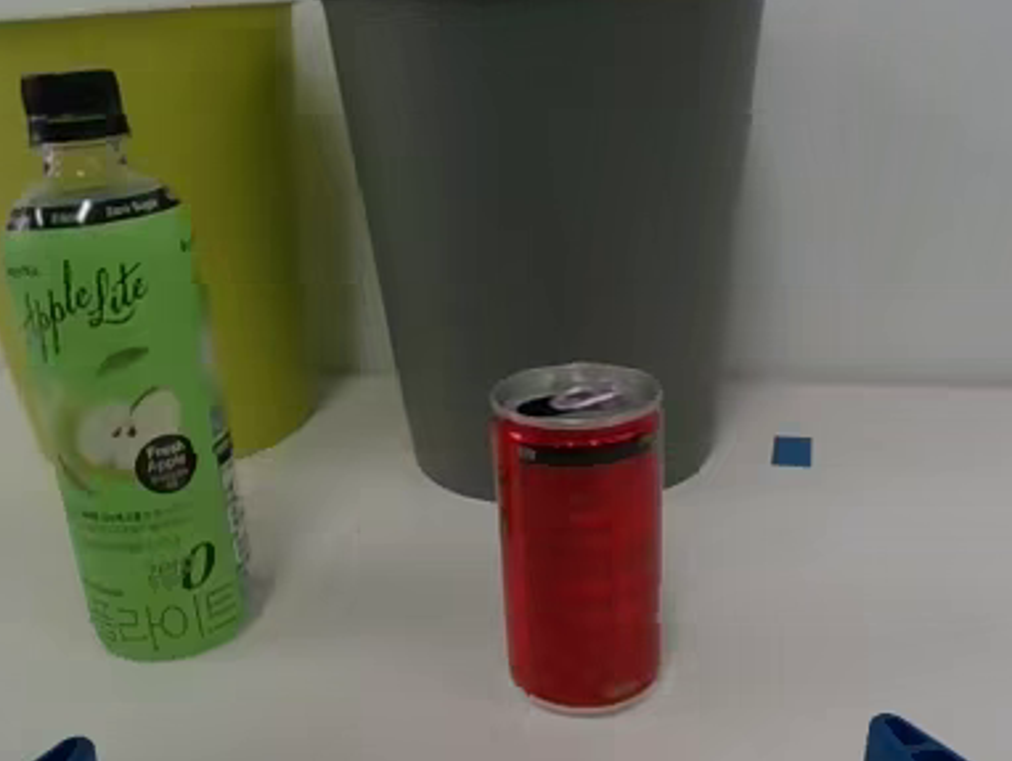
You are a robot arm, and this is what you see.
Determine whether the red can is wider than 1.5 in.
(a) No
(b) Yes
b
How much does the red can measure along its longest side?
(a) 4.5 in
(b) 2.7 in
a
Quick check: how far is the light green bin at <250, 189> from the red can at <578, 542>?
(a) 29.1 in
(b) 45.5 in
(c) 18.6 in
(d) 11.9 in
d
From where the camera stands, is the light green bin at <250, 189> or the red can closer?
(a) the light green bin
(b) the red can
b
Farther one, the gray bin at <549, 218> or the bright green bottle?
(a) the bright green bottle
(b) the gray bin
b
